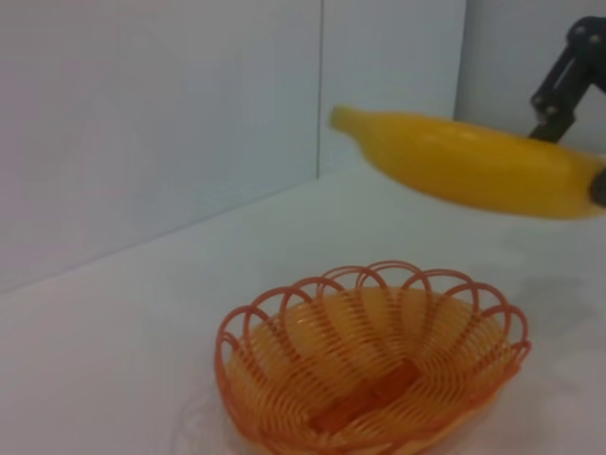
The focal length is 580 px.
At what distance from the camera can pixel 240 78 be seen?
53.2 centimetres

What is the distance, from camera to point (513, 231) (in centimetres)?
53.0

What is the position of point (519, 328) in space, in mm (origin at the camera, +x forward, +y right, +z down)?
(376, 144, 64)

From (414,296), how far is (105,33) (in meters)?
0.28

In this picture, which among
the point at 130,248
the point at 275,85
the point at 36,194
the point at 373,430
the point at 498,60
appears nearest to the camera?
the point at 373,430

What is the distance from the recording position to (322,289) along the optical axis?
332 millimetres

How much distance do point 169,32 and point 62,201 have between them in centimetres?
15.6

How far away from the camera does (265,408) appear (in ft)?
0.91

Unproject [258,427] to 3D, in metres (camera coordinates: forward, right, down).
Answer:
(0.230, -0.015, 0.079)

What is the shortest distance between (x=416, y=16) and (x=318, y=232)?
38.6 centimetres

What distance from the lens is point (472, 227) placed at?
21.14 inches

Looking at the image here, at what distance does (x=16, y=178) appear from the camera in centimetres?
39.4

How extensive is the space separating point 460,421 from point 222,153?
35.7 centimetres

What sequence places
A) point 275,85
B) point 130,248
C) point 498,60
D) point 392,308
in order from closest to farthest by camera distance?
point 392,308
point 130,248
point 275,85
point 498,60

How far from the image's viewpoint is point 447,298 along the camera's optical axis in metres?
0.34

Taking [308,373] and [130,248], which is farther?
[130,248]

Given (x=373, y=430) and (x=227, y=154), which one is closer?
(x=373, y=430)

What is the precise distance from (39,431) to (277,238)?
0.872 feet

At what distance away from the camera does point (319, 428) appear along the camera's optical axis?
0.28 metres

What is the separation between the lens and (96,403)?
1.010 ft

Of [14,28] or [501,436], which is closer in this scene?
[501,436]

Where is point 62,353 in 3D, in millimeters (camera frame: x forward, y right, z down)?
(350, -141, 74)

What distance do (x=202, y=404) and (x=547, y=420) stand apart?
0.587 ft
